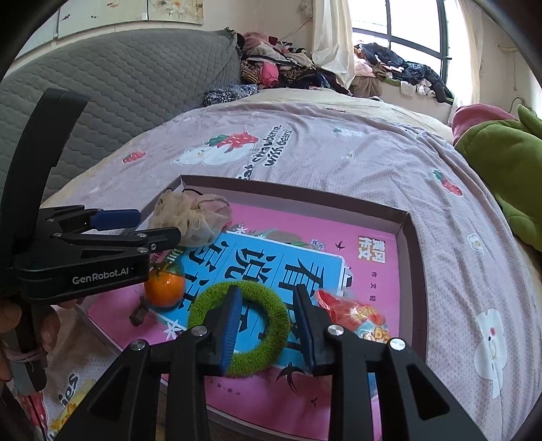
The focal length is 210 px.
Judging by eye, point (151, 336) is 0.144m from the camera.
Judging by eye, point (225, 135) is 0.433m from the camera.
Judging by eye, point (236, 318) is 0.104m from the camera.
